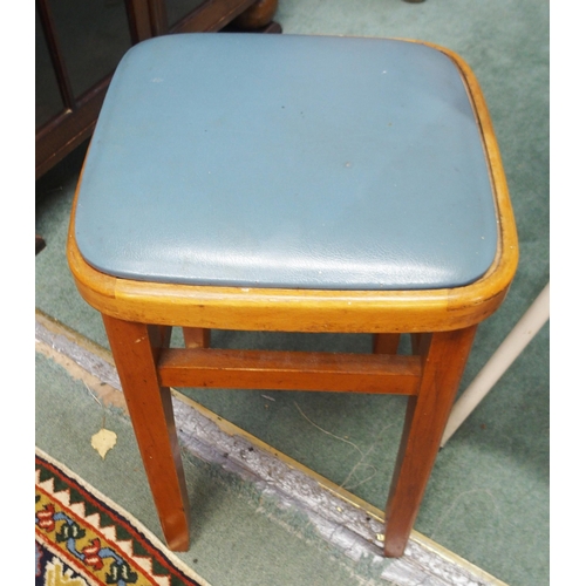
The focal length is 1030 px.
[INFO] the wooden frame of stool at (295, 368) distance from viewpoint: 0.882 metres
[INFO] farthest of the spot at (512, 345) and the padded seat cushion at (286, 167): the spot at (512, 345)
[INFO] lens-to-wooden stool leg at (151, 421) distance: 0.933 metres
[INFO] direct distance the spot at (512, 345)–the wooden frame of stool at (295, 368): 0.305 metres
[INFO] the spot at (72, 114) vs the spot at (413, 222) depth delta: 0.551 metres
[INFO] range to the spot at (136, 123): 0.873 metres
